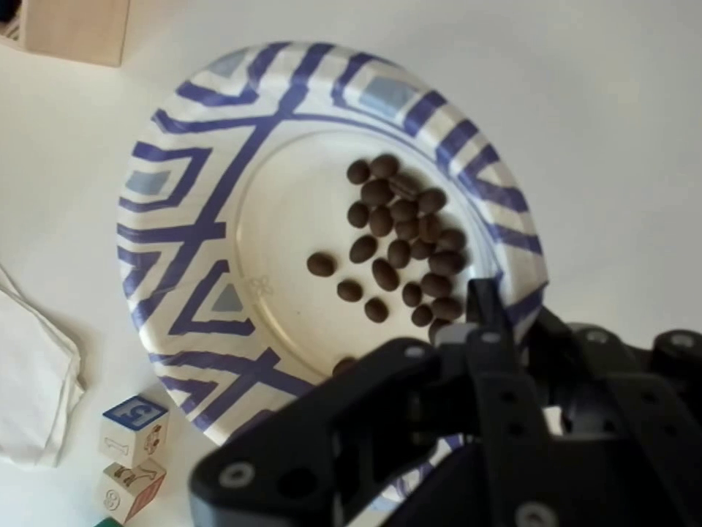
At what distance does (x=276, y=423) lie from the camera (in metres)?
0.098

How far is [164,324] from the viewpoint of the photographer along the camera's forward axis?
0.224 meters

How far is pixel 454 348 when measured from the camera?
0.411 feet

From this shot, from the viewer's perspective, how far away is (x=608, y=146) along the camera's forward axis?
0.819ft

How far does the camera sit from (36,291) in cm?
41.4

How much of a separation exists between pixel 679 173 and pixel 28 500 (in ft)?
1.754

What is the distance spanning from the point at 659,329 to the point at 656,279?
26 millimetres

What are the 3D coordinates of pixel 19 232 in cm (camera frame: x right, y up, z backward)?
(-23.6, 2.2, -40.8)

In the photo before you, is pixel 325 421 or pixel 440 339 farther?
pixel 440 339

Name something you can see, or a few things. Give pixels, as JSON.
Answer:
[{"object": "bowl", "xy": [172, 176]}]

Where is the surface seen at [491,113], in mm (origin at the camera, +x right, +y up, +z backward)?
(71, 76, -268)

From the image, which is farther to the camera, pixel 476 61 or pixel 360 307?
pixel 476 61

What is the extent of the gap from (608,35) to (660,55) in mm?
25

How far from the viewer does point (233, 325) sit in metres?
0.238

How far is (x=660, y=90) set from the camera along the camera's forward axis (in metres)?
0.237

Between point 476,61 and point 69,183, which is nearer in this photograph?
point 476,61

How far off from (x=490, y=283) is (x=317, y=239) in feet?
0.287

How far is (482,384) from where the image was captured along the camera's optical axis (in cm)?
10.1
